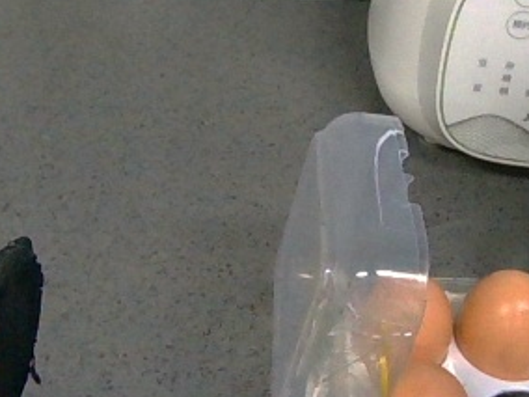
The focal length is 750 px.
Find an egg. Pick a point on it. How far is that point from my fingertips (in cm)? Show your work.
Where the fingertips would meet: at (341, 267), depth ≈ 10.2 cm
Egg: at (507, 327), depth ≈ 31.2 cm
Forward = object depth − fingertip depth = 31.2 − 10.2 = 21.0 cm
Right of the fingertips ≈ 8.8 cm
Down from the fingertips ≈ 6.9 cm
Straight-line distance = √(forward² + right² + down²) = √(21.0² + 8.8² + 6.9²) = 23.8 cm
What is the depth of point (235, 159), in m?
0.49
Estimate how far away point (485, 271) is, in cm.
41.8
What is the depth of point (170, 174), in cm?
47.0
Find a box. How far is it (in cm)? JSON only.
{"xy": [354, 237], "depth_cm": 22.5}
